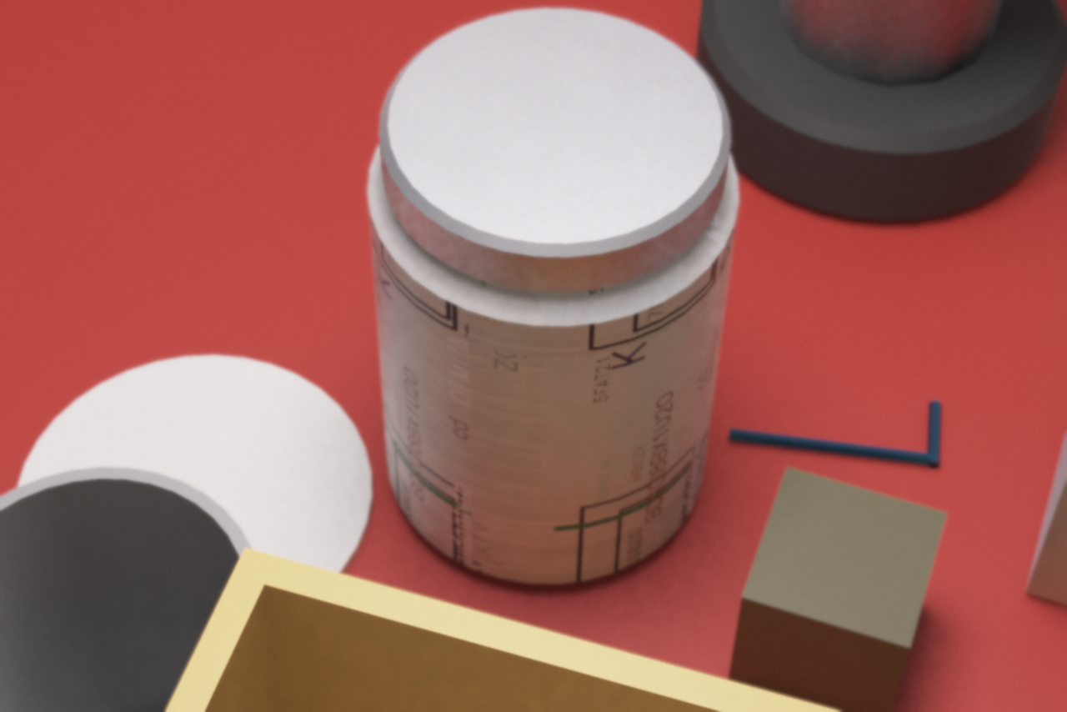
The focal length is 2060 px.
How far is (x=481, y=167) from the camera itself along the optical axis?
43.4cm

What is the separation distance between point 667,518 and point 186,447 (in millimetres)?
128

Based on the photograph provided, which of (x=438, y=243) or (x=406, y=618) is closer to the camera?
(x=406, y=618)

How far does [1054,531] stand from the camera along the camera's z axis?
1.617 feet

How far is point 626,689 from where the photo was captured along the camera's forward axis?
36.2 centimetres

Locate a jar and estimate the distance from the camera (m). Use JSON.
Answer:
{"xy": [550, 289], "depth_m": 0.429}

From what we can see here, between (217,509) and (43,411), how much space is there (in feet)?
0.475

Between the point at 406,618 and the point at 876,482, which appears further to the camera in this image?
the point at 876,482

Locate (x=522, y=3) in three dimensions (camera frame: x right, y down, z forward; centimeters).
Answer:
(-0.4, -11.2, 65.5)

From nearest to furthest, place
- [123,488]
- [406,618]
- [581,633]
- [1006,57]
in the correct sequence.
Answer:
1. [406,618]
2. [123,488]
3. [581,633]
4. [1006,57]

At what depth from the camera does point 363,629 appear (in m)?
0.375

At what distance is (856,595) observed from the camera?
1.538ft

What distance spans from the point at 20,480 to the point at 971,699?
0.246m

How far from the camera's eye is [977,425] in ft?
1.803

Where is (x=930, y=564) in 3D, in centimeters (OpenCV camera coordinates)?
(9.2, 4.8, 47.4)

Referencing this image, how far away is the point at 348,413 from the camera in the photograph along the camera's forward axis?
550 mm

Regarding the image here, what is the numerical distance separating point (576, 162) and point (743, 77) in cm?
16.3

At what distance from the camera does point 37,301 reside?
22.57 inches
